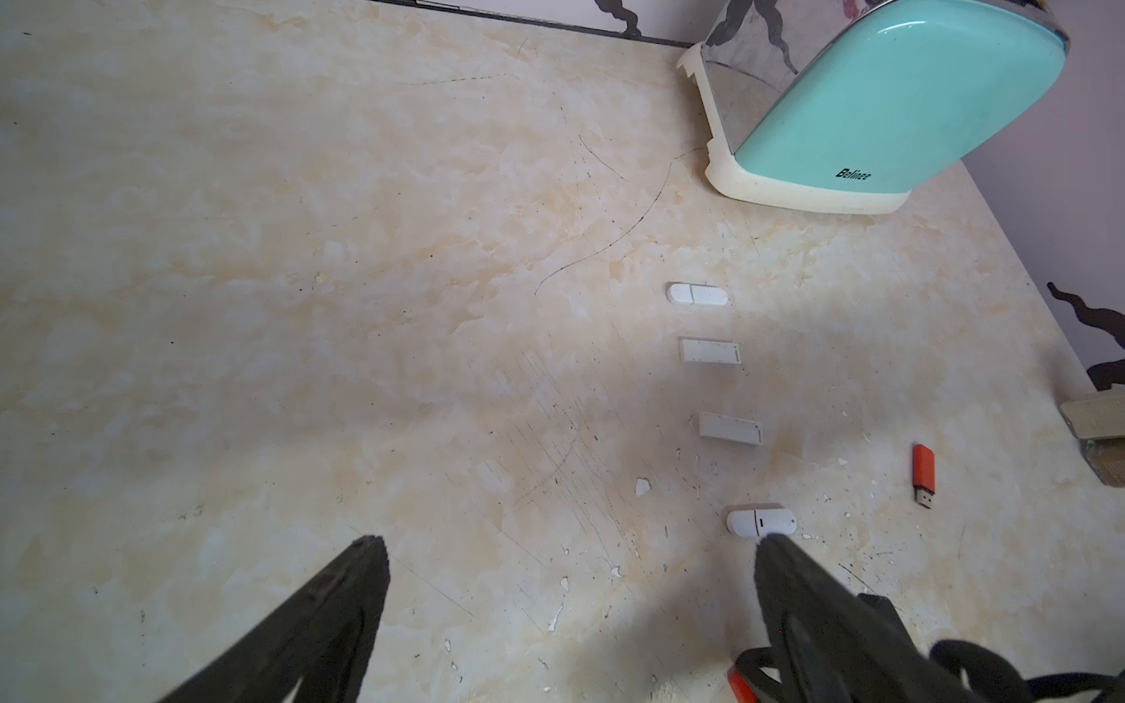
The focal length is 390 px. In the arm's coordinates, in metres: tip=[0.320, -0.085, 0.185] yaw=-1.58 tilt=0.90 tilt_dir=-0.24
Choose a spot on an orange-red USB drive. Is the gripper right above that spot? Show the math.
Orange-red USB drive: at (924, 472)
Going straight down, the gripper lands at: (492, 532)
Error right in the image ≈ 0.392 m
Error up in the image ≈ 0.040 m
Image right, in the arm's axes = (cos(yaw), sin(yaw)) = (cos(-1.58), sin(-1.58)) = (-0.009, -1.000)
Image up, in the arm's axes = (-sin(yaw), cos(yaw)) = (1.000, -0.009)
Move = error right · image right + error up · image up = 0.392 · (-0.009, -1.000) + 0.040 · (1.000, -0.009) = (0.036, -0.392) m
New position = tip + move = (0.320, -0.085) + (0.036, -0.392) = (0.356, -0.477) m
Distance to move = √(0.036² + (-0.392)²) = 0.394 m
Lined up (within 0.02 m)? 0.394 ≥ 0.02, so no
